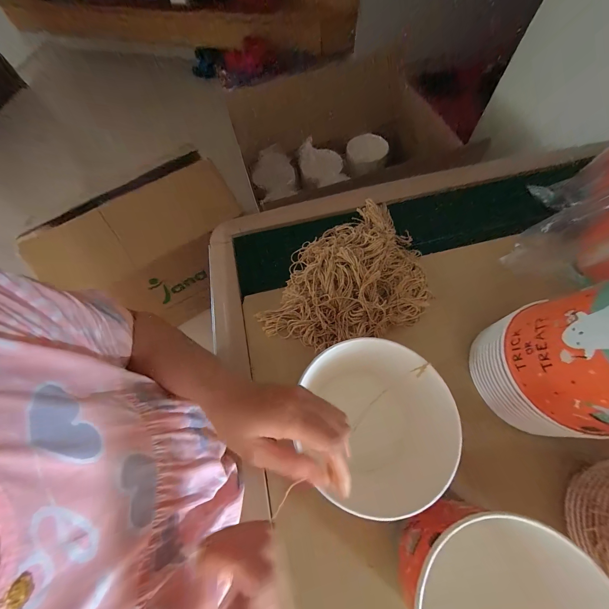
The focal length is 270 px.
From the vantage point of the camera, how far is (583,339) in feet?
0.799

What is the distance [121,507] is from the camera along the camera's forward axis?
200mm

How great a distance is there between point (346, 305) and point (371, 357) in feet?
0.414

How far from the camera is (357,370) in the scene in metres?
0.314

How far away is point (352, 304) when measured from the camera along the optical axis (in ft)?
1.353

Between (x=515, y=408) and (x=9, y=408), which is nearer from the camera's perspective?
(x=9, y=408)

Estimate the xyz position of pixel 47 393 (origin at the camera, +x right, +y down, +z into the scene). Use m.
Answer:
(-0.176, 0.061, 0.183)

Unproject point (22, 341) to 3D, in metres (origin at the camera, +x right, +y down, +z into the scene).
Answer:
(-0.189, 0.025, 0.178)

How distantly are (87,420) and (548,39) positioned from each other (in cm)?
74.4

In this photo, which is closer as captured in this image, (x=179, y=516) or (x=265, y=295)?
(x=179, y=516)

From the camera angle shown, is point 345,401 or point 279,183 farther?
point 279,183

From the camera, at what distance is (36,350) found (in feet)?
0.600

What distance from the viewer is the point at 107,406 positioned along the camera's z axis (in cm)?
21.6

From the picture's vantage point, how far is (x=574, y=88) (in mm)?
463

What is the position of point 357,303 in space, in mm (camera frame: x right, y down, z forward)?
(82, -1, 410)

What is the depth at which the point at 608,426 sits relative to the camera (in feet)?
0.869

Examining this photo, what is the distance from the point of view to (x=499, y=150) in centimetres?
57.3

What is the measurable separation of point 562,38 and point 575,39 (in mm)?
23

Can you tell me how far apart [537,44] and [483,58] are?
0.072 m

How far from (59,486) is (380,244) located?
17.84 inches

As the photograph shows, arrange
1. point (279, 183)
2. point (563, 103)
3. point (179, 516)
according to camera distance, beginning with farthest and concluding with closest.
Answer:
point (279, 183), point (563, 103), point (179, 516)

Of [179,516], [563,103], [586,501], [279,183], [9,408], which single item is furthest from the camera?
[279,183]

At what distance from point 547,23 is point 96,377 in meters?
0.717
